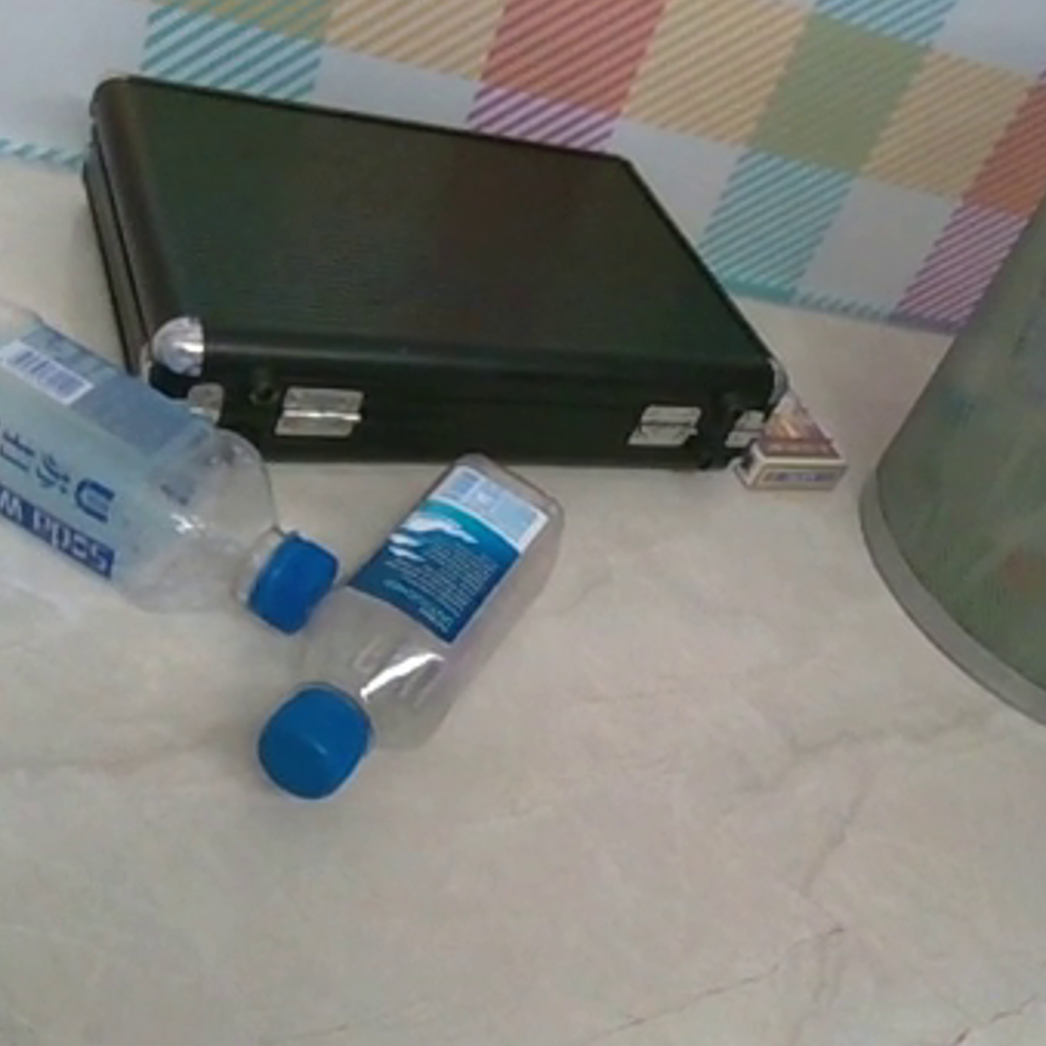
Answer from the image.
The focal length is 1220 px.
(1) If a report wrongly lists one of the black case located at x=359, y=285 or the blue cap located at x=319, y=732 as the smaller, which one does it list?
Solution: the black case
(2) If the bottle located at x=10, y=408 stays put and the blue cap located at x=319, y=732 is nudged so they separate, which way is the blue cap located at x=319, y=732 nudged, left or right, as the camera sees it?
Solution: right
(3) Is the bottle located at x=10, y=408 farther from the left or right edge of the photo?
Solution: right
